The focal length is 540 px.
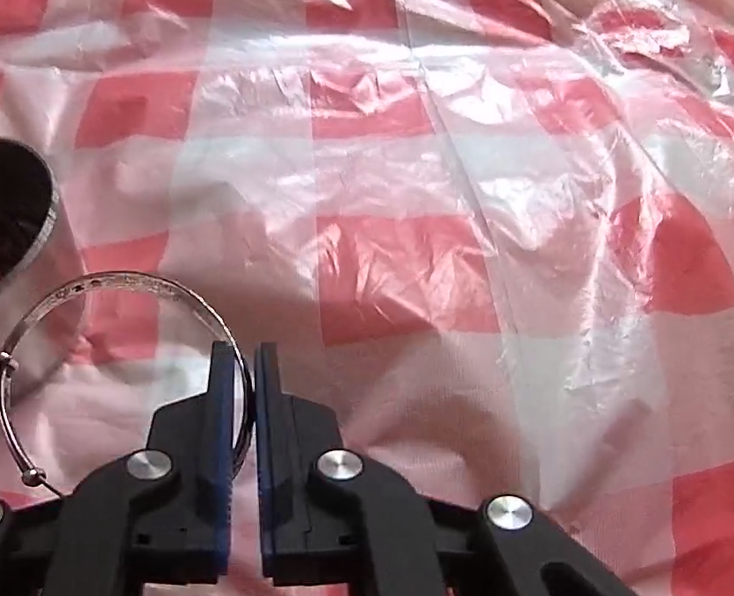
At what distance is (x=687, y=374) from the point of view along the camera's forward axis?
164 mm

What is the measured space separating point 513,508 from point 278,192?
6.22 inches

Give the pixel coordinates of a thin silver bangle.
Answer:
(102, 290)

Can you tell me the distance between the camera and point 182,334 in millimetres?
172

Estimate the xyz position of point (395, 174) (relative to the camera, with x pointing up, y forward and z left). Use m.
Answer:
(0.050, 0.218, -0.012)

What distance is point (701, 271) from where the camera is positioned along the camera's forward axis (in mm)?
186

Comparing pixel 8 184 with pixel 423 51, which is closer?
pixel 8 184

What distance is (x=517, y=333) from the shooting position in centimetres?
16.8

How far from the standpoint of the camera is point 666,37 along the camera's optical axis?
338mm

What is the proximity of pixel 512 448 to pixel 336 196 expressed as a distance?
0.114 m

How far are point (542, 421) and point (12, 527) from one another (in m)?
0.137

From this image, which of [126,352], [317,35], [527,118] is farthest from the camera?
[317,35]

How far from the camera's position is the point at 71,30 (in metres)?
0.260

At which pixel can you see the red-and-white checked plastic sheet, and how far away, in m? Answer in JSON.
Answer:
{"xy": [418, 185], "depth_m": 0.213}

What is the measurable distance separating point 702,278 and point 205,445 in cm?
19.0

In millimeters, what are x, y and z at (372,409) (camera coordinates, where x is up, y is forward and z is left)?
(-32, 155, -2)

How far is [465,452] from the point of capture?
0.149 meters

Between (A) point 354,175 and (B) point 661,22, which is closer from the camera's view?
(A) point 354,175

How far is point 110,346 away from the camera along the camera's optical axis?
169 mm
